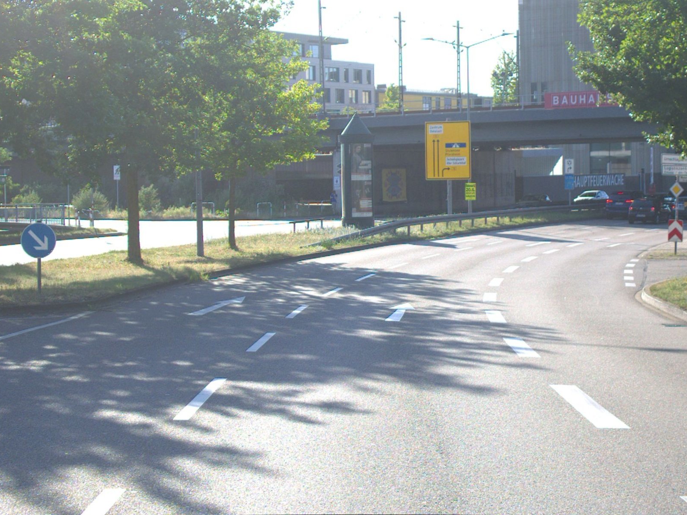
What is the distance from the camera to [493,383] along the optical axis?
14.6 meters

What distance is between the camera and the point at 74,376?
1443cm

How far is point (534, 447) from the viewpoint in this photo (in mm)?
10438

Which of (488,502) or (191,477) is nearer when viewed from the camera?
(488,502)

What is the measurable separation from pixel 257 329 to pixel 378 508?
1282cm

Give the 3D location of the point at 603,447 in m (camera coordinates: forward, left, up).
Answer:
(10.43, -1.84, -1.34)

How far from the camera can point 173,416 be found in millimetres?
11721

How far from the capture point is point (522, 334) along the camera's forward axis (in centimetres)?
2081

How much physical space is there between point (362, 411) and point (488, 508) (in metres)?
4.21

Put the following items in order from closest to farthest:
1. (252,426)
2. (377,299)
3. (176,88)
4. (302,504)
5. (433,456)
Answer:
(302,504) → (433,456) → (252,426) → (377,299) → (176,88)

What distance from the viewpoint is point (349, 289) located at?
3126cm

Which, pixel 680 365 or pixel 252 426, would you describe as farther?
pixel 680 365

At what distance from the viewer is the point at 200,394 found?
43.1 feet

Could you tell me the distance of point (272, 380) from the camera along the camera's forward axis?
14.5 metres

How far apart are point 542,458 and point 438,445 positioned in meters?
0.85

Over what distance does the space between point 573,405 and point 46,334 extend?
856 cm

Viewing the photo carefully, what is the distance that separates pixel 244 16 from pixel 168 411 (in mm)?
27216

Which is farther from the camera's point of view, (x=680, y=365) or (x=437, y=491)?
(x=680, y=365)

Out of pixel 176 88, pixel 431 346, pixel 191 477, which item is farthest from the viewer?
pixel 176 88

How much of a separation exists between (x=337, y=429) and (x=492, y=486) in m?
2.55

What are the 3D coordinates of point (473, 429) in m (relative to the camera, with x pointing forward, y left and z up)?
(11.18, -0.99, -1.30)

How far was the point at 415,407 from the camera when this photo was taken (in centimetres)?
1269

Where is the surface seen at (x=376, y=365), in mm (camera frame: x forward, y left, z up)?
(16111, -358, -1181)
